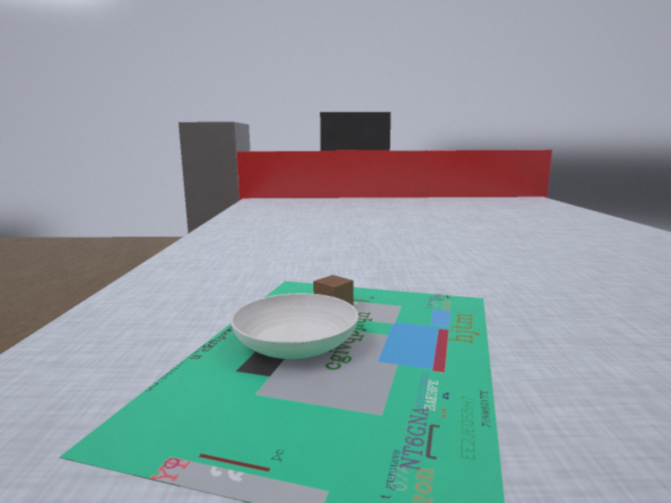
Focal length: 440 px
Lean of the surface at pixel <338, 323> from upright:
50°
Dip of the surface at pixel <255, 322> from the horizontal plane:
42°
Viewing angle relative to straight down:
76°
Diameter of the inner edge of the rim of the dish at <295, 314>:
109 mm
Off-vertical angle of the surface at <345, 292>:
0°
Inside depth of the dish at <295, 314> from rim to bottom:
23 mm
